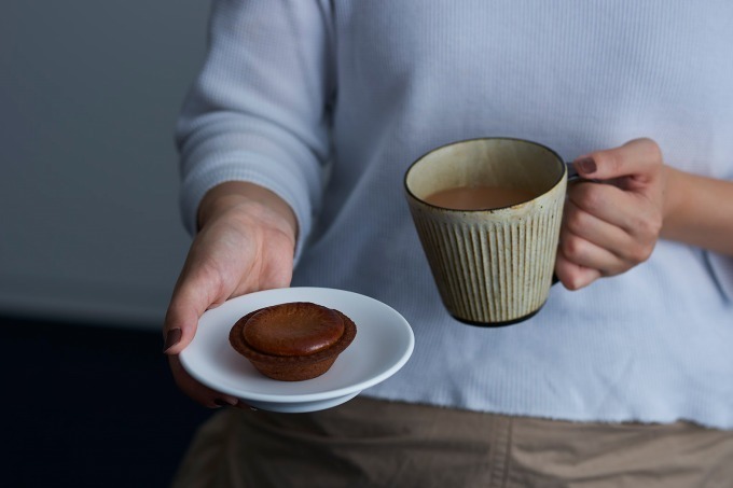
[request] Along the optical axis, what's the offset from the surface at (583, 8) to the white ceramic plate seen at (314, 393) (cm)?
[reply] approximately -19.0 centimeters
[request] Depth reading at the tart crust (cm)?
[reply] approximately 76.5 centimeters
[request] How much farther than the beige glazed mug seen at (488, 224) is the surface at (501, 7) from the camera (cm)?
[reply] approximately 14.8 centimeters
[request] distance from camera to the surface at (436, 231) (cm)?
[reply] approximately 80.0 centimeters
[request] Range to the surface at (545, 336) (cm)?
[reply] approximately 94.0 centimeters
